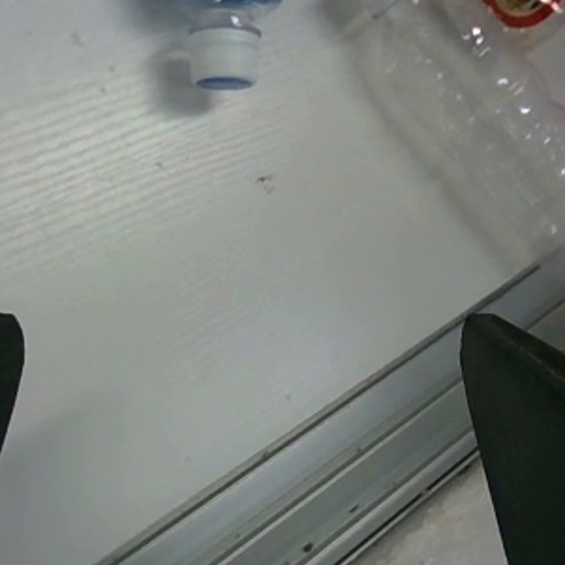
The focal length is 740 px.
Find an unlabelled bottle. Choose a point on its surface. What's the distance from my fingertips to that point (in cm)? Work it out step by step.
Where the fingertips would meet: at (239, 329), depth ≈ 14.9 cm
Unlabelled bottle: at (477, 98), depth ≈ 38.5 cm
Ahead = object depth − fingertip depth = 38.5 − 14.9 = 23.6 cm
Right of the fingertips ≈ 11.6 cm
Down from the fingertips ≈ -9.5 cm
Distance = √(ahead² + right² + down²) = √(23.6² + 11.6² + (-9.5)²) = 28.0 cm
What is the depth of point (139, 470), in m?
0.320
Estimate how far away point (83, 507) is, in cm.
30.7
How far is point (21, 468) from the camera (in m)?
0.297
